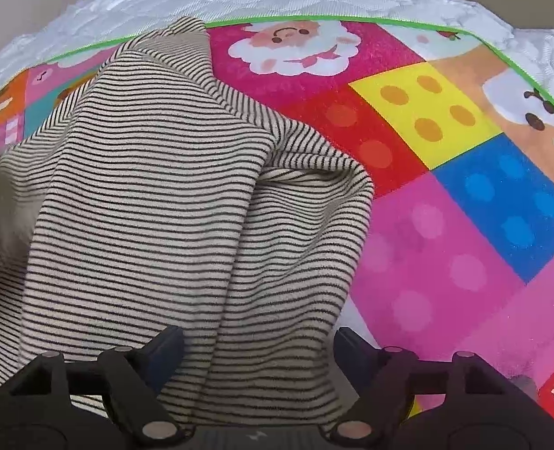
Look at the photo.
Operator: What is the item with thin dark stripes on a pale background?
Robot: It is a piece of striped fabric, possibly a garment, lying loosely folded.
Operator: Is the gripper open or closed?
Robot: The gripper is open, with a gap between its two dark fingers.
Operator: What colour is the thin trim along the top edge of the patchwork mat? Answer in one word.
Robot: Green
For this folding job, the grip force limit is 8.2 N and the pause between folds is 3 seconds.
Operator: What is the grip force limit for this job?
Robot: 8.2 N
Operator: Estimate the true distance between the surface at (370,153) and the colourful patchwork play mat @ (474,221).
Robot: That's roughly 80 millimetres.
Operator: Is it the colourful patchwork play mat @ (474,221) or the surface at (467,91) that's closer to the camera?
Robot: The colourful patchwork play mat @ (474,221) is in front.
